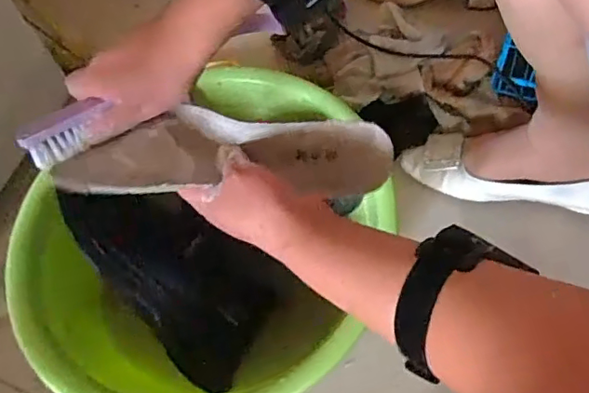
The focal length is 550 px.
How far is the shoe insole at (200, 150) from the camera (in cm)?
42.3
